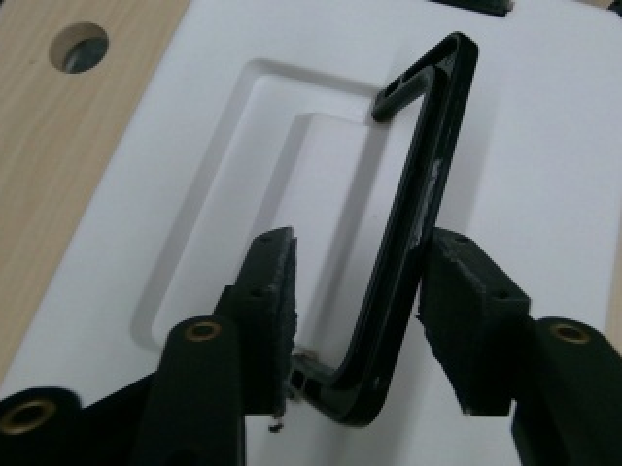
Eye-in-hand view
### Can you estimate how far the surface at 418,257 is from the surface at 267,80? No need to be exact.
6 inches

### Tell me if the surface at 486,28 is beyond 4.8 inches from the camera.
Yep

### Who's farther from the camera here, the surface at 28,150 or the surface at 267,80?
The surface at 28,150

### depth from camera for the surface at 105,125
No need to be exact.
13 inches

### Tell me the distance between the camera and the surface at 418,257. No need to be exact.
4 inches

